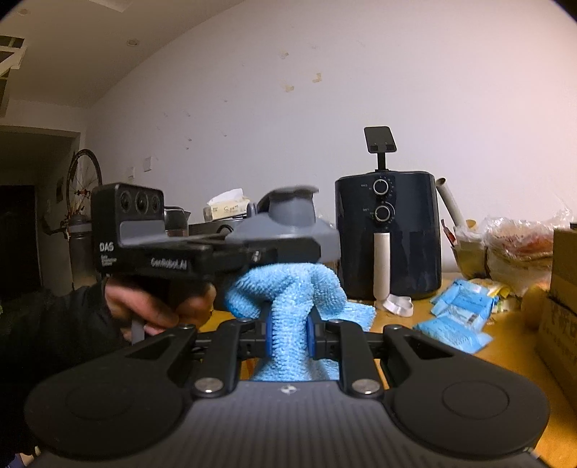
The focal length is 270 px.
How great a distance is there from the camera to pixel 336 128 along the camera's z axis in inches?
41.17

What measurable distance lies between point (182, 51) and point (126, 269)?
1956 mm

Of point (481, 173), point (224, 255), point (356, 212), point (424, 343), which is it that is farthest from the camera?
point (481, 173)

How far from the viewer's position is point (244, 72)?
48.07 inches

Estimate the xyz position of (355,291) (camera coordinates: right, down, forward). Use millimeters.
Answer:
(162, 113, 607)

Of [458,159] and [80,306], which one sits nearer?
[80,306]

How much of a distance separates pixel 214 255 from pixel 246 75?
1416mm

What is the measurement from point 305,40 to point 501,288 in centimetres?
132.4

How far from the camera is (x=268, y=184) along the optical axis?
1.209 m

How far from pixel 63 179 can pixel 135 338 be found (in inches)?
136.81

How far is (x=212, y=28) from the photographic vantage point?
1302 millimetres

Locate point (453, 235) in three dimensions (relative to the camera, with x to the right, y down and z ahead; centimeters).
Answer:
(49.9, -2.4, 68.8)

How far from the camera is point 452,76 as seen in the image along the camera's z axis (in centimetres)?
78.8

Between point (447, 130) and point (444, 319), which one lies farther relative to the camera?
point (447, 130)

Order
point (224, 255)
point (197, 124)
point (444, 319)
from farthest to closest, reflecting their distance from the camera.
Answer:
point (197, 124) → point (444, 319) → point (224, 255)

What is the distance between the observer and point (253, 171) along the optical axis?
1.241 m

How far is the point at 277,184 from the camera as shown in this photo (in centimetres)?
119.1

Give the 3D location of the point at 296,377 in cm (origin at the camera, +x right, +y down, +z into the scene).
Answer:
(0.4, 5.9, 10.8)

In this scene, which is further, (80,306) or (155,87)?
(155,87)

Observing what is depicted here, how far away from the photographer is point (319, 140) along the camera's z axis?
108.3cm

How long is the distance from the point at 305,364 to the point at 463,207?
101.1cm

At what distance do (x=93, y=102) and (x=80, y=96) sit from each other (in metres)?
0.196

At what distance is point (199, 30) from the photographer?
53.47 inches
